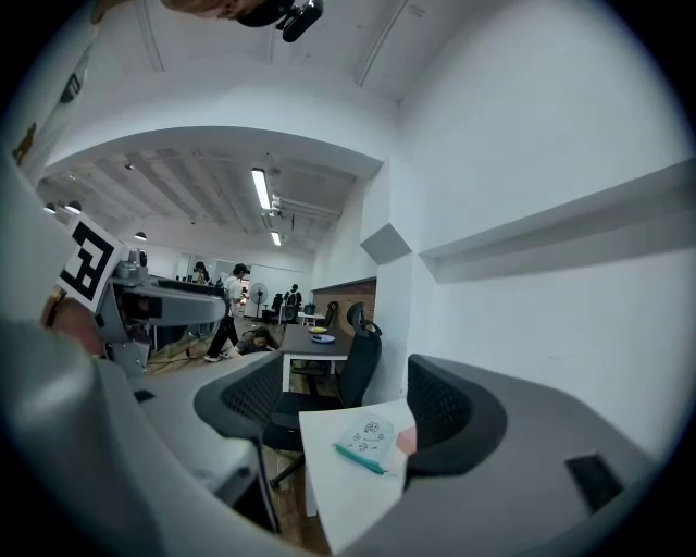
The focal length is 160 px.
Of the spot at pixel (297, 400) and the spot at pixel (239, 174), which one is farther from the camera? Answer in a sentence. Between the spot at pixel (239, 174) and the spot at pixel (297, 400), the greater distance from the camera belongs to the spot at pixel (239, 174).
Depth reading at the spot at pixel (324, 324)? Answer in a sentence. The camera sees the spot at pixel (324, 324) at a depth of 2.905 metres.
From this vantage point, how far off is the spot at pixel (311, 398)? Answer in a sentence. From the lens, the spot at pixel (311, 398) is about 1.027 metres away.
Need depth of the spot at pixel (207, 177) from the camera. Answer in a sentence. In camera coordinates, the spot at pixel (207, 177) has a depth of 2.710 metres.
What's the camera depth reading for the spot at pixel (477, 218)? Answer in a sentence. Along the camera's viewing axis, the spot at pixel (477, 218) is 0.506 metres out.
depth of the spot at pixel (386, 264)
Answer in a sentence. The picture puts the spot at pixel (386, 264) at a depth of 1.117 metres.
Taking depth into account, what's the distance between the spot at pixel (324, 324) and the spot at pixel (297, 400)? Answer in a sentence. The 3D distance between the spot at pixel (324, 324) and the spot at pixel (297, 400) comes to 1.928 metres.
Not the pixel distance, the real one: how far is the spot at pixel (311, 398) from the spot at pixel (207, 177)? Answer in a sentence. The spot at pixel (311, 398) and the spot at pixel (207, 177) are 4.559 metres apart.
